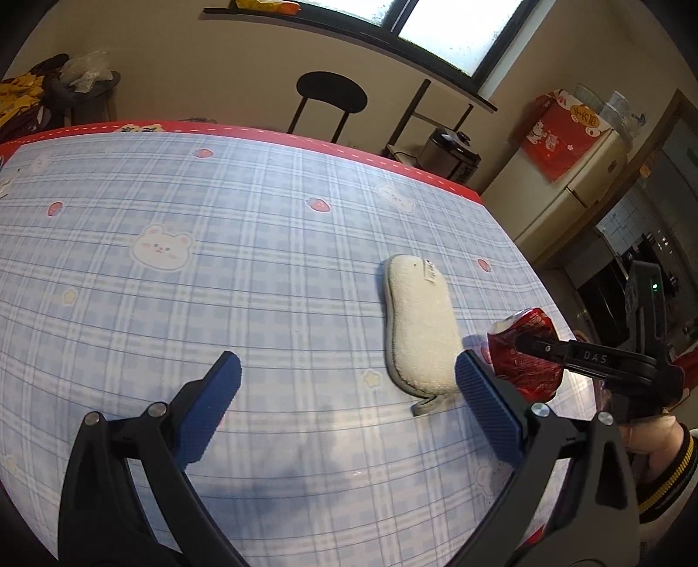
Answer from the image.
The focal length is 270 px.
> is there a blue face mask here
nope
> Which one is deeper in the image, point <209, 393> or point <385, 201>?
I'd go with point <385, 201>.
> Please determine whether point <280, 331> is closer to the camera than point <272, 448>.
nope
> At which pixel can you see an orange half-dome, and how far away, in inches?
No orange half-dome in view, so I can't say.
